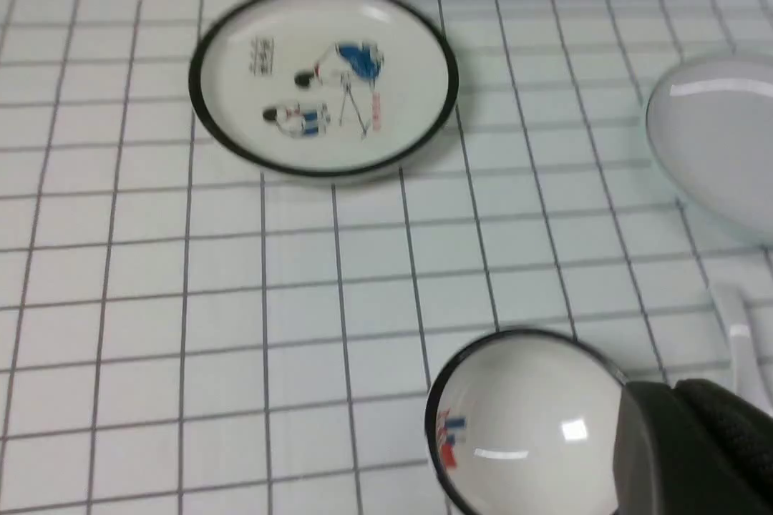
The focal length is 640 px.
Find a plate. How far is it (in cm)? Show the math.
Position in the image: (323, 76)
Edge pixels: (190, 89), (457, 89)
Span in pixels = 457 − 190 = 267 px
True span ≈ 18.4 cm
Distance = focal length × true span ÷ span in pixels = 640 × 18.4 ÷ 267 = 44.1 cm
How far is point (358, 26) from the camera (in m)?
0.502
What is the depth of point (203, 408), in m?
0.369
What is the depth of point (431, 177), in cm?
45.0
